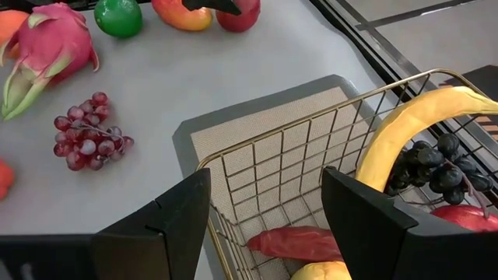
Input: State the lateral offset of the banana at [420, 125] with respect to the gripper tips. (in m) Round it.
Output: Right by 0.16 m
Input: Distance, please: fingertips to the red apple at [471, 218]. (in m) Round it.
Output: Around 0.23 m
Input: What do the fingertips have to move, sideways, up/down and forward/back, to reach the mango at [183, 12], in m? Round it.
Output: Left by 0.12 m / up by 0.11 m / forward by 0.38 m
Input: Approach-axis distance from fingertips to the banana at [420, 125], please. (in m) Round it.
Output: Around 0.14 m
